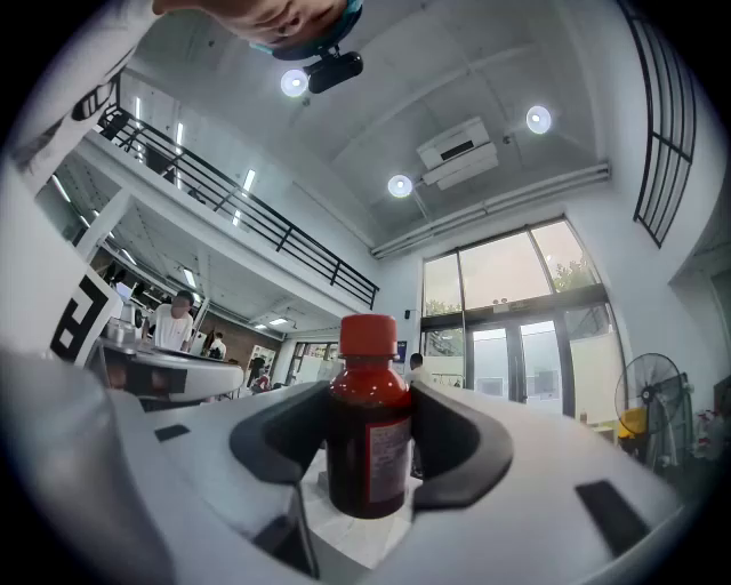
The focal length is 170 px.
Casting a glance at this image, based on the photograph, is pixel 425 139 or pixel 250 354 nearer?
pixel 425 139

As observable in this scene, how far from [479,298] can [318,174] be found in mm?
5031

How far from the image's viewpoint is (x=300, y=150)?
3689 mm

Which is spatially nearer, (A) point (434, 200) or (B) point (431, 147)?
(B) point (431, 147)

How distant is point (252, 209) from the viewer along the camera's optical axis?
272.4 cm

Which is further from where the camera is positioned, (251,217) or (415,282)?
(415,282)

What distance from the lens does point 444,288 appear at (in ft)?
12.489

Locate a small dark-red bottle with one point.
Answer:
(368, 423)

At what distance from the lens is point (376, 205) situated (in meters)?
4.787

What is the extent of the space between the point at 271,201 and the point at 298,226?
984mm

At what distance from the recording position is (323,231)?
3.994 metres

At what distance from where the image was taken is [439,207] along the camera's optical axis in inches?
171.90

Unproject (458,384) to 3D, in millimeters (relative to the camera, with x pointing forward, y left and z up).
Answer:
(2432, -1443, -1425)

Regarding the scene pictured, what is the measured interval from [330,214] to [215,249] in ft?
9.687

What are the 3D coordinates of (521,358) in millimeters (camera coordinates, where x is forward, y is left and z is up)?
(2170, -2469, -1003)

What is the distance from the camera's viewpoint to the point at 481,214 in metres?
3.248

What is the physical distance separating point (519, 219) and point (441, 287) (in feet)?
7.831

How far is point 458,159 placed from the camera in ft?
9.072
